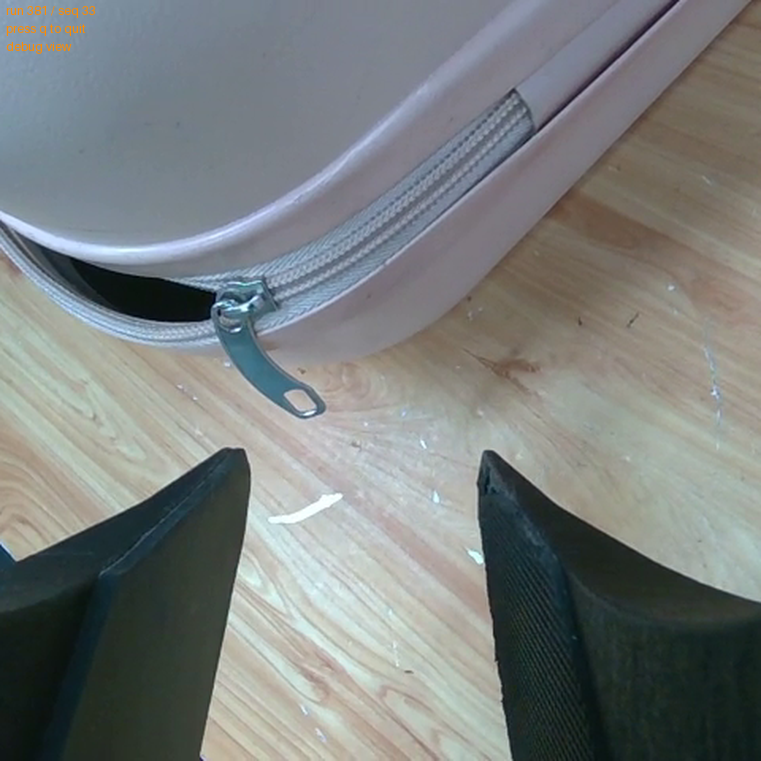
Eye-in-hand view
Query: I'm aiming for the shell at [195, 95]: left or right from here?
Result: Left
